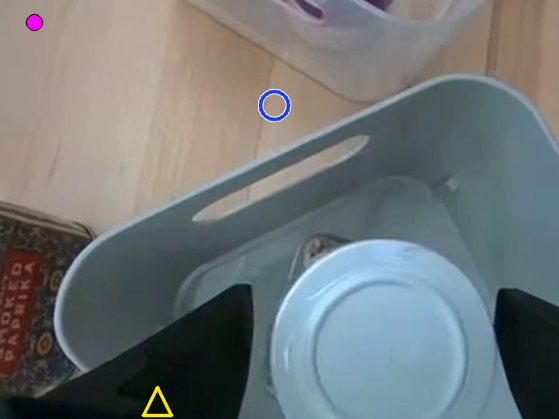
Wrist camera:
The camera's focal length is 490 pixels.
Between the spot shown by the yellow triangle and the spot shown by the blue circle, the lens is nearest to the spot shown by the yellow triangle.
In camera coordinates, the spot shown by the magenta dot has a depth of 22.6 cm.
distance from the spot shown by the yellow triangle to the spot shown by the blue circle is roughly 17.1 cm
